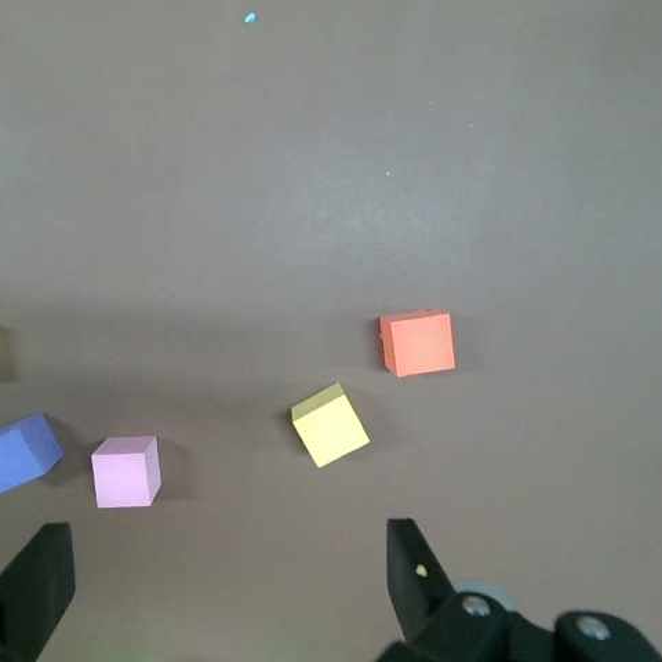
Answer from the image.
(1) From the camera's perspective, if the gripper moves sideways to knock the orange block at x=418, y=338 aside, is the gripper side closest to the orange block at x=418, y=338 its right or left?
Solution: right
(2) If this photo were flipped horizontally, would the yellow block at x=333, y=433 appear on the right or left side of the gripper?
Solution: left
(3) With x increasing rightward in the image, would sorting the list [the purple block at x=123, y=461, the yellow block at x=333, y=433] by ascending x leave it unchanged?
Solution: yes
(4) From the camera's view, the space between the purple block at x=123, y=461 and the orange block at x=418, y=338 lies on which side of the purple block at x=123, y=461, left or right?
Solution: right
